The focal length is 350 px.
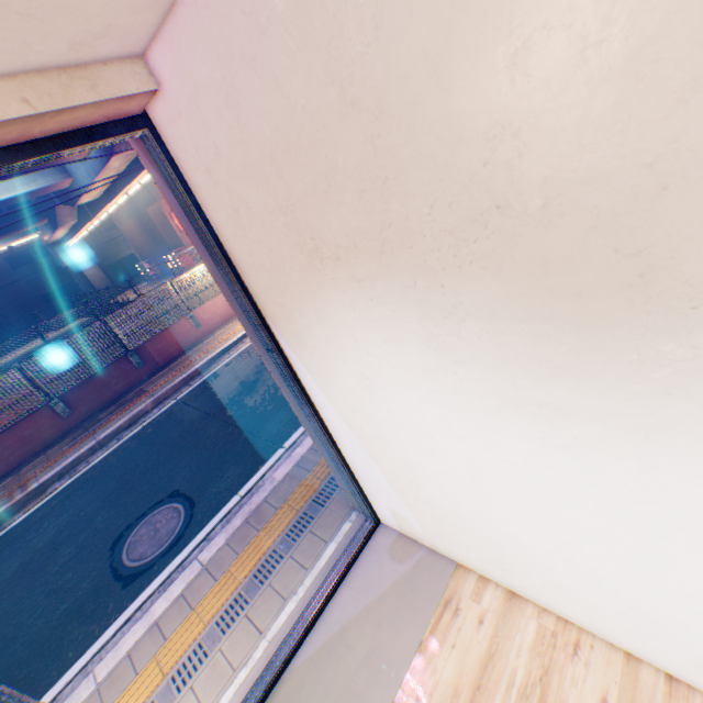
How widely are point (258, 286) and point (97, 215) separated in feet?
94.3

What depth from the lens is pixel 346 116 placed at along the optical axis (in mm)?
1377

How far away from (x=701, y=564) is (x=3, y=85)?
12.4 ft

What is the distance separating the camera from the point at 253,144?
176 centimetres

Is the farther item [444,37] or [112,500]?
[112,500]

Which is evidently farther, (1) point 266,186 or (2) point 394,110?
(1) point 266,186

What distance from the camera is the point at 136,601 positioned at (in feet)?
15.5

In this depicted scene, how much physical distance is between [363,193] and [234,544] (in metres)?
4.72

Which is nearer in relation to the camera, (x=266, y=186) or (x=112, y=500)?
(x=266, y=186)

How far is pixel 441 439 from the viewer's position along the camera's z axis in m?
2.32

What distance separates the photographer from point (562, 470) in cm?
181

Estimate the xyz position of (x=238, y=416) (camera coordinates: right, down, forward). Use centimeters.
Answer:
(-248, 144, 775)

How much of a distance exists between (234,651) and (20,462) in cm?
986

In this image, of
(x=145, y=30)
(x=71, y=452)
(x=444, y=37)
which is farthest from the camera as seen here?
(x=71, y=452)

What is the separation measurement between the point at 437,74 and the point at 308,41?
54 centimetres

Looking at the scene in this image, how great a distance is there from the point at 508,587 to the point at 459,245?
10.2 feet

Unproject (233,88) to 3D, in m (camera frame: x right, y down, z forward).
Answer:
(-0.55, -1.22, 1.63)

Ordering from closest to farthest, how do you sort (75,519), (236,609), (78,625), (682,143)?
1. (682,143)
2. (236,609)
3. (78,625)
4. (75,519)

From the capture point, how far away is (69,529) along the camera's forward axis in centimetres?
666

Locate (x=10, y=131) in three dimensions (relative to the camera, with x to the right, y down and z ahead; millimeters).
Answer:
(-1570, -1014, 1618)

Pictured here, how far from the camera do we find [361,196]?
5.10 feet

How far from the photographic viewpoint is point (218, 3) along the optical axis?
1.42 metres

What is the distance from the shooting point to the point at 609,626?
8.02ft
